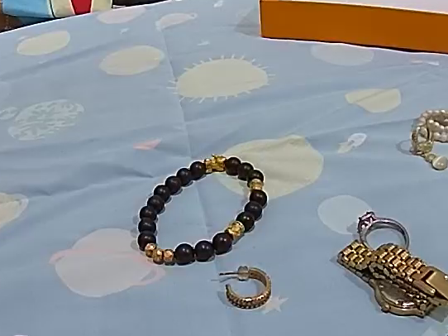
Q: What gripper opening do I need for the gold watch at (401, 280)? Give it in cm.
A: 2 cm
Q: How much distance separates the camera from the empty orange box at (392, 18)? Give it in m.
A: 0.36 m
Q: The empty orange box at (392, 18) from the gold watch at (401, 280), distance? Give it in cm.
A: 25 cm
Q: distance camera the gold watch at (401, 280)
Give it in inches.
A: 7 in
